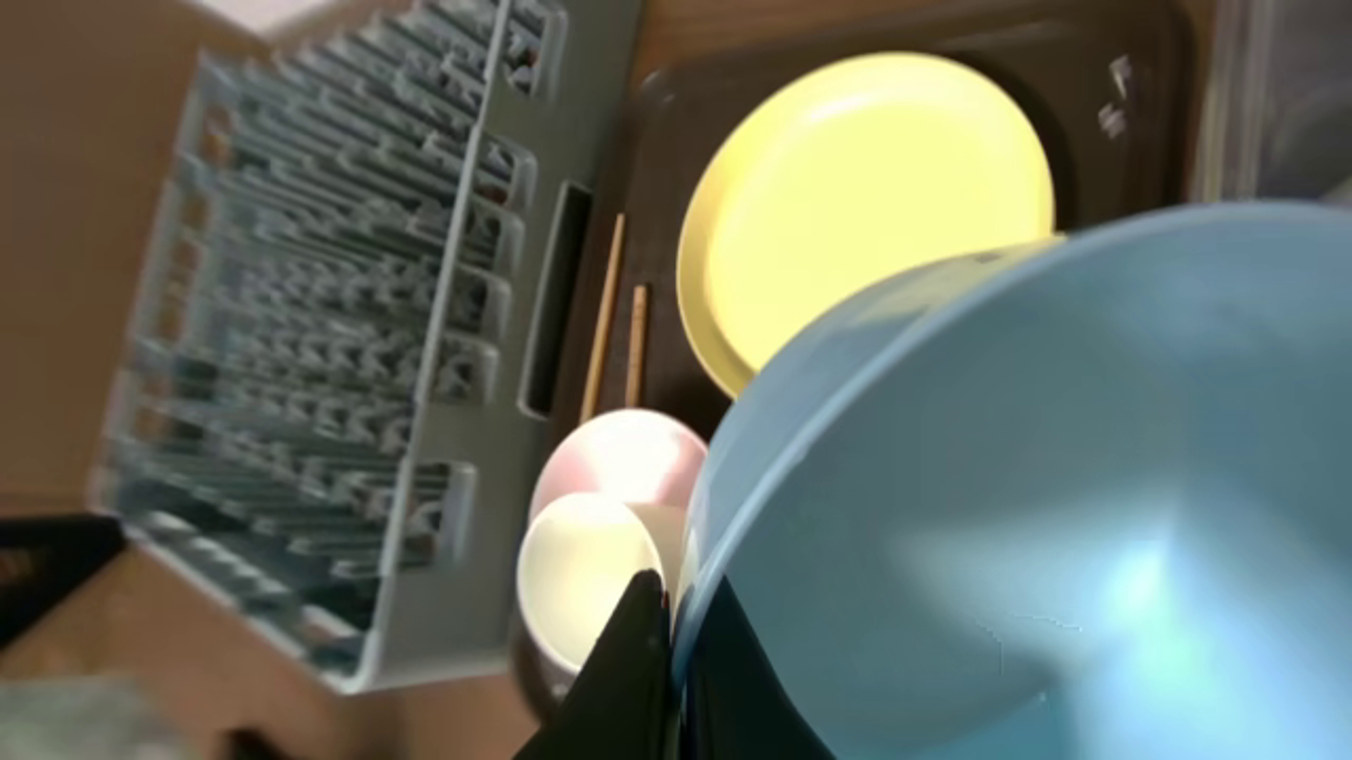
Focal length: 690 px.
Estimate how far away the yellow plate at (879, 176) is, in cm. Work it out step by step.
True span ≈ 18.0 cm
Edges: (678, 283), (1018, 108)
Apparent span = √((1018 − 678)² + (283 − 108)²) = 382 px
Distance from the camera = focal length × true span / apparent span = 690 × 18.0 / 382 = 32.5 cm
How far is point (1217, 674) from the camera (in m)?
0.136
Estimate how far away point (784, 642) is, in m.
0.140
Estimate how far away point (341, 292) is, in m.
0.597
